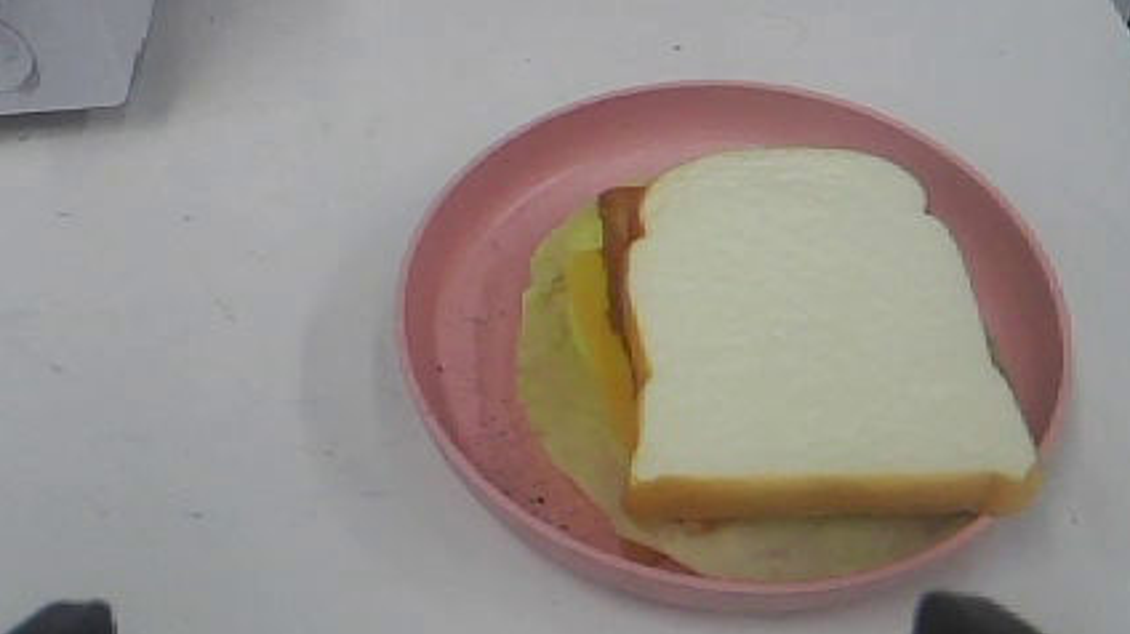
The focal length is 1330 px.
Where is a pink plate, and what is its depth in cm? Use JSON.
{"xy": [465, 278], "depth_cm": 46.2}
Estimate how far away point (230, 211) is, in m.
0.500
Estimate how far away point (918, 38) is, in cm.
55.0
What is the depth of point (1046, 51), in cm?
54.3
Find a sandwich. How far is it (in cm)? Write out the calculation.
Pixel: (760, 374)
Edge pixels: (550, 453), (970, 290)
Size in the image = √((970 − 550)² + (453 − 290)²) = 451 px
Actual size ≈ 13.3 cm
Depth = focal length × actual size ÷ size in the image = 1330 × 13.3 ÷ 451 = 39.2 cm
